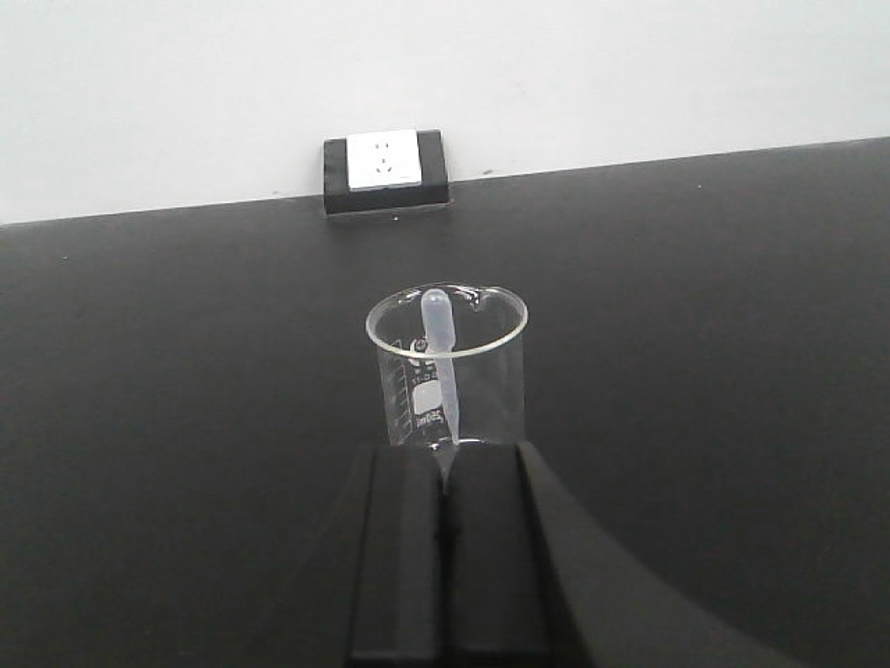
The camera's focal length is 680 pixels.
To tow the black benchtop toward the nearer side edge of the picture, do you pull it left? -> Yes.
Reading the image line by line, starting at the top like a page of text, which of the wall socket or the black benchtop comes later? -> The black benchtop.
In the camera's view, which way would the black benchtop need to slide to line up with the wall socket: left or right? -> Right.
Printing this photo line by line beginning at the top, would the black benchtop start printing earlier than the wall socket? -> No.
